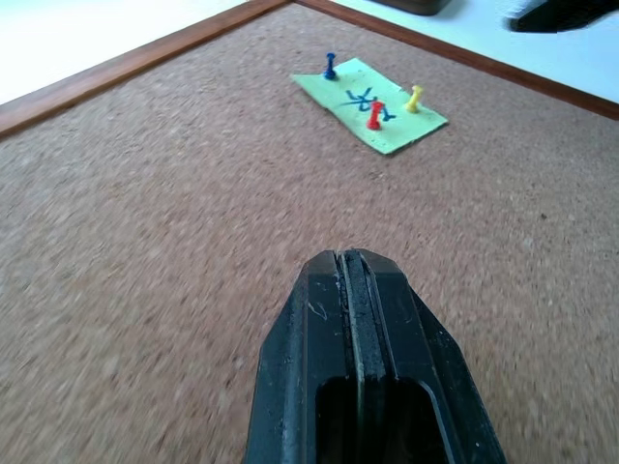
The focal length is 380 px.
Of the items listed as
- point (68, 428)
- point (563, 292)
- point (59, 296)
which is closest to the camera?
point (68, 428)

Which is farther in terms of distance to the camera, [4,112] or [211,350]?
[4,112]

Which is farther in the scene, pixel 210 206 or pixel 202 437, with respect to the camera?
pixel 210 206

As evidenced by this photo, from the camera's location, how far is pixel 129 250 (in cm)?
13.1

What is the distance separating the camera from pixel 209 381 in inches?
4.20

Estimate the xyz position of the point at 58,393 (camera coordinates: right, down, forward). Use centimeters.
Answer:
(-6.7, 4.3, 10.0)

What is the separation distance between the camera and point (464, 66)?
0.830 feet

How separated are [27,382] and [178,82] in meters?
0.156

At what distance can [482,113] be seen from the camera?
216 millimetres

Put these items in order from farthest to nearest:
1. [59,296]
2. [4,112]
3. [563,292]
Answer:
[4,112] → [563,292] → [59,296]

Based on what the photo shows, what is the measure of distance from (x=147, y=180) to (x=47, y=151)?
0.046 meters

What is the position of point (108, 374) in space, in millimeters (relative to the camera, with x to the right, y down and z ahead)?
(-56, 39, 105)

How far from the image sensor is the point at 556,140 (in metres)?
0.206

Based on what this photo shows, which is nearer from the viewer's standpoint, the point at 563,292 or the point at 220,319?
the point at 220,319

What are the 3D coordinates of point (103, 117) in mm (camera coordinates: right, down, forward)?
(-96, -54, 175)

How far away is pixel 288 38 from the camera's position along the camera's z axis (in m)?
0.249

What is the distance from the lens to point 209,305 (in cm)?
12.2

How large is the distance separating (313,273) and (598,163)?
7.63 inches

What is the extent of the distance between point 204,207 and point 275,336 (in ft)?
0.294

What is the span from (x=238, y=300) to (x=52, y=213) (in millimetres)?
78

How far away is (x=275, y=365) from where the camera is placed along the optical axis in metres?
0.064

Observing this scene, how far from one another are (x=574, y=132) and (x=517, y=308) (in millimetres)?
139

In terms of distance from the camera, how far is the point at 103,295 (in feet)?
0.393
